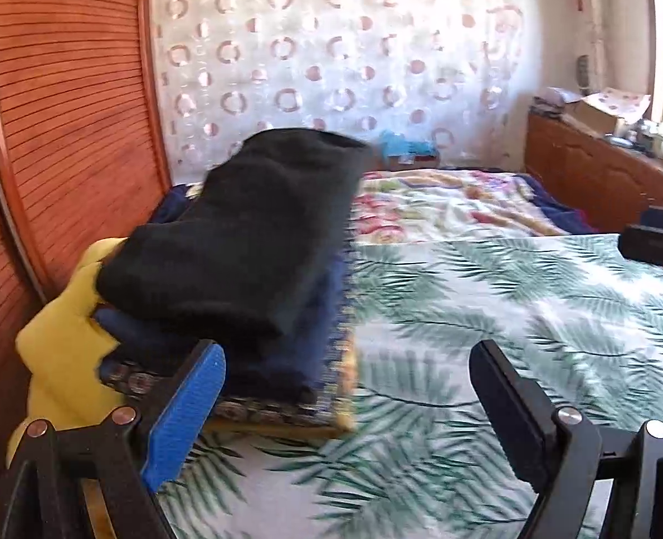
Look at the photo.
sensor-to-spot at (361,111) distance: 187.1 cm.
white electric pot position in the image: Not in this picture.
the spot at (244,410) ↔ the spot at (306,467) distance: 6.4 cm.
